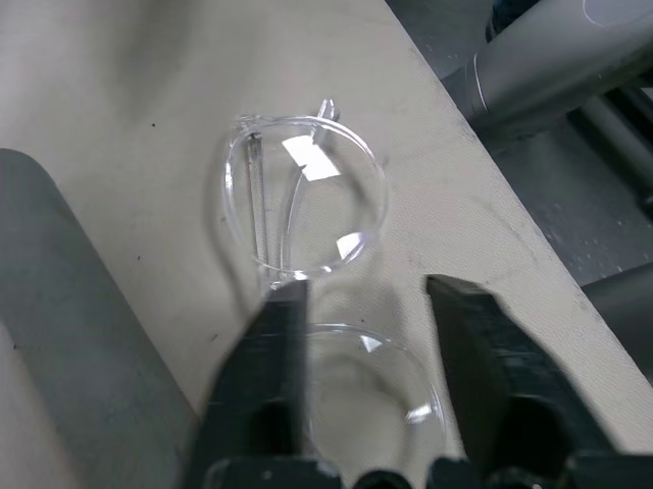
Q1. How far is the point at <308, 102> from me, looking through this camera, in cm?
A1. about 14.7 centimeters

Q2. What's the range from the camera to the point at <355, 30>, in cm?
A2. about 15.8 centimeters

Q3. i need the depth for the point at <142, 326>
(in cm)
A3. about 11.7 centimeters

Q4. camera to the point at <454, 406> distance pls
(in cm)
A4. about 9.2 centimeters

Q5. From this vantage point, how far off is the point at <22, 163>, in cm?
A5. about 11.6 centimeters

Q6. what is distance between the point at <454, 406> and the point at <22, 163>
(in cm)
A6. about 13.5 centimeters

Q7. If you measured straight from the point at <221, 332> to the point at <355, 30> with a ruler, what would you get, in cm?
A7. about 12.5 centimeters

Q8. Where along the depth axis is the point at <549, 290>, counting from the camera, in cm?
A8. about 12.9 centimeters

